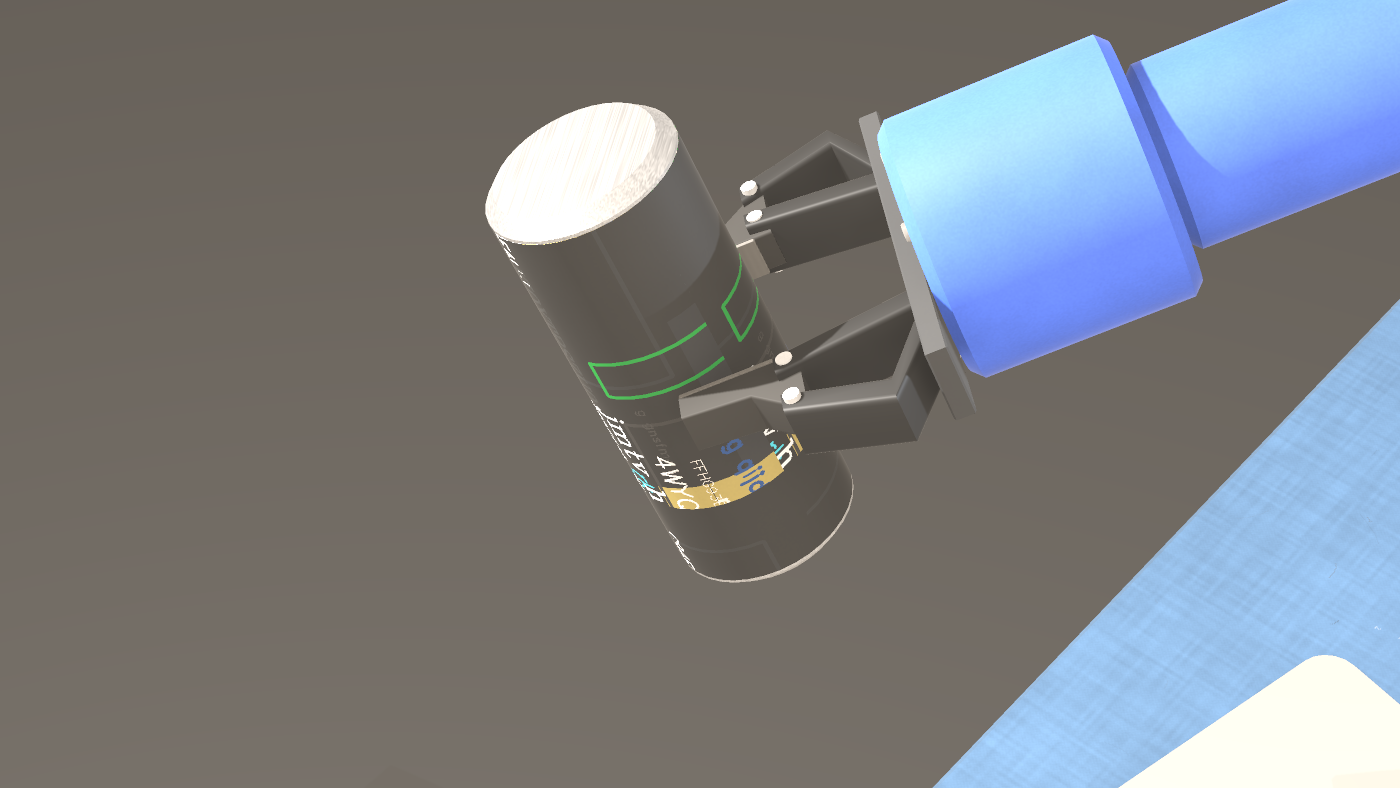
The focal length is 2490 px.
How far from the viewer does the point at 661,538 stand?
1874 mm

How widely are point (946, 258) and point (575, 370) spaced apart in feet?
0.341

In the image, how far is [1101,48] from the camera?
627 millimetres

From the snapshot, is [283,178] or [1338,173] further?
[283,178]

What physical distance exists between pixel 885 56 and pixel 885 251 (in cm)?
25.9

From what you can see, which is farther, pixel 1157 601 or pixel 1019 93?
pixel 1157 601

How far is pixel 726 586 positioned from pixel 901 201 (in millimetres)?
1232

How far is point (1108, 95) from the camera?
61.5 centimetres

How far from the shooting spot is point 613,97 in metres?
2.234

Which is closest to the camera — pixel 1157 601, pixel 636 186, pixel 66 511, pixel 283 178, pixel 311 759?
pixel 636 186

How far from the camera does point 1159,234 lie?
0.614 metres

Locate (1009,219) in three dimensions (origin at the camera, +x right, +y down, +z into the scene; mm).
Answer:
(76, -43, 615)

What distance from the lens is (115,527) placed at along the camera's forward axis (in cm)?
189.7

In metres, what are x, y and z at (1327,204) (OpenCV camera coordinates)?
(0.531, -0.160, 2.111)

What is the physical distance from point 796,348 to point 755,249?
5.8 centimetres

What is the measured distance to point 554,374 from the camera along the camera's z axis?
78.60 inches

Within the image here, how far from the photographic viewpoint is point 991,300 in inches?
24.47

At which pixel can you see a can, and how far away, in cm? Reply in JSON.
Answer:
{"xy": [662, 332], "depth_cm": 63.0}
